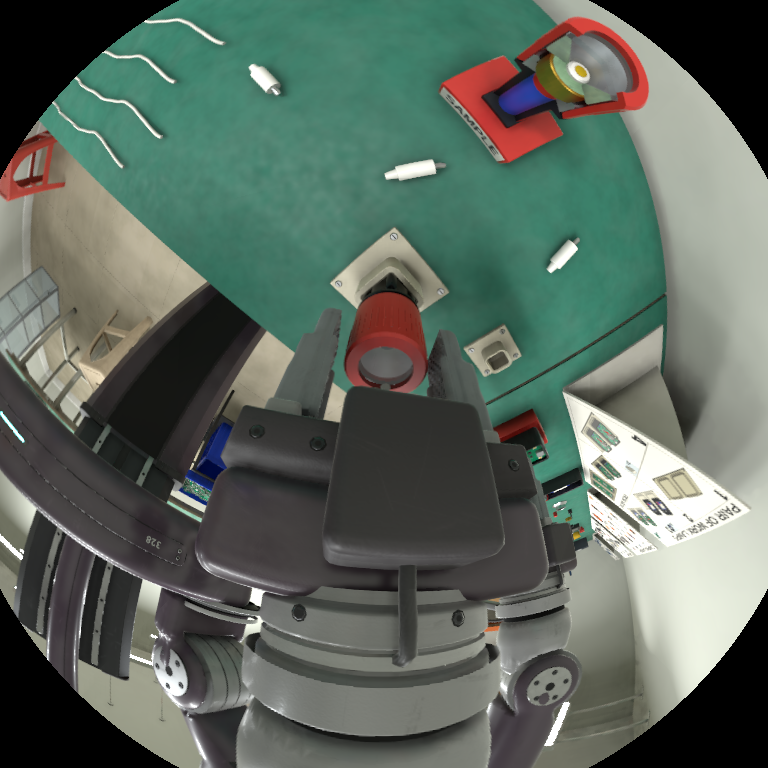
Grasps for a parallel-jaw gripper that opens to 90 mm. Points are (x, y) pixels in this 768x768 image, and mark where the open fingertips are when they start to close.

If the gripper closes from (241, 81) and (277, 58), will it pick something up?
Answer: Yes

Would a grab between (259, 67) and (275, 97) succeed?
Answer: No

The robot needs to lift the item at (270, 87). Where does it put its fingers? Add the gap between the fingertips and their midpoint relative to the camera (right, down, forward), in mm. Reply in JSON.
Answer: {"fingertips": [[250, 93], [286, 68]], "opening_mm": 35, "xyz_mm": [-89, -234, 87]}

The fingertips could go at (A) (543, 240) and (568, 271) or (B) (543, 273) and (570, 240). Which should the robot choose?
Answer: A

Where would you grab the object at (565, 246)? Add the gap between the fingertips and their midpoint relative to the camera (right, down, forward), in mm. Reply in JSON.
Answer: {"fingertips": [[551, 240], [569, 263]], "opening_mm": 32, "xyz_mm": [161, -120, 180]}

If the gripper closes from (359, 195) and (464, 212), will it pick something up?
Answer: No

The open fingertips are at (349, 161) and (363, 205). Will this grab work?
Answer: No

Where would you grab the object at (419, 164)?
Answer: [[408, 150], [421, 190]]

